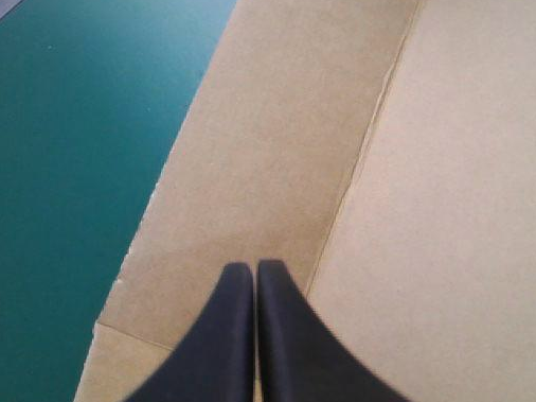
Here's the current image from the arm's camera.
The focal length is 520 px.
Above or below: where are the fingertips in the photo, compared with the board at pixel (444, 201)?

Below

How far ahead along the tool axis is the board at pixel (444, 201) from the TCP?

14.7 cm

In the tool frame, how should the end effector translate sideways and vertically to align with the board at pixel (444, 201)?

Right: 10.2 cm / down: 4.4 cm

